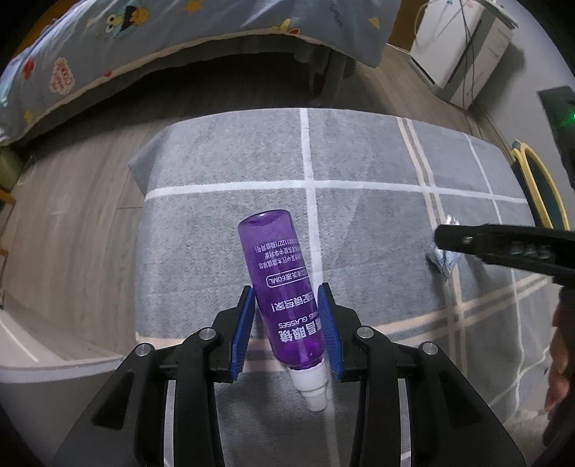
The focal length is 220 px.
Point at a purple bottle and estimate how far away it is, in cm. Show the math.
Location: (270, 244)
Edge pixels: (263, 319), (316, 304)
Apparent span = √((316 − 263)² + (319 − 304)²) = 55 px
Real span ≈ 2.9 cm
Distance from the camera = focal length × real span / apparent span = 220 × 2.9 / 55 = 11.6 cm
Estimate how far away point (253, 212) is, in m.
0.16
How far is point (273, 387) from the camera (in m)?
0.12
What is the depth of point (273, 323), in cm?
10.7
